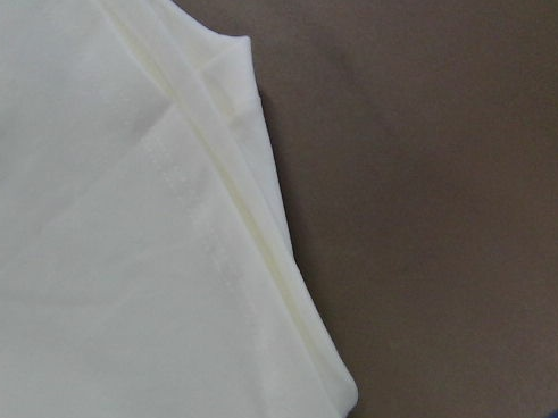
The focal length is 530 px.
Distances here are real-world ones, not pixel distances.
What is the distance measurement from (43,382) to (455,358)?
0.539ft

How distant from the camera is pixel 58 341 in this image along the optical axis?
21.0 cm

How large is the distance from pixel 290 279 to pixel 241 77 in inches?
3.13

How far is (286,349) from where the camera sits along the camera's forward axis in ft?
0.62

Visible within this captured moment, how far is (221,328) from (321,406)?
4.8 centimetres

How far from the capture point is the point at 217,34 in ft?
0.66

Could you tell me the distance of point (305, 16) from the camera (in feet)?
0.66

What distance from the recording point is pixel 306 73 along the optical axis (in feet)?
0.66

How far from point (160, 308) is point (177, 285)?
12mm

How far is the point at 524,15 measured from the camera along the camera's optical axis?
196 millimetres

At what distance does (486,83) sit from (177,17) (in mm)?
119

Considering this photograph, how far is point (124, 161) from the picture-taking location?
0.21 meters

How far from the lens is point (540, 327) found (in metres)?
0.20

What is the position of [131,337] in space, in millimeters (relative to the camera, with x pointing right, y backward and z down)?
(-59, -207, 52)

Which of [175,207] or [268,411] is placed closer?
[268,411]

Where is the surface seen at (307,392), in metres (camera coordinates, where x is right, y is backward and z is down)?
(0.010, -0.181, 0.063)

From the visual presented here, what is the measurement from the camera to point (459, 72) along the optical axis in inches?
7.78

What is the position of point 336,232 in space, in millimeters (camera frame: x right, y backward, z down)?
(22, -202, 9)

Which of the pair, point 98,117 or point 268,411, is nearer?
point 268,411

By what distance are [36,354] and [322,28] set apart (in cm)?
17.3
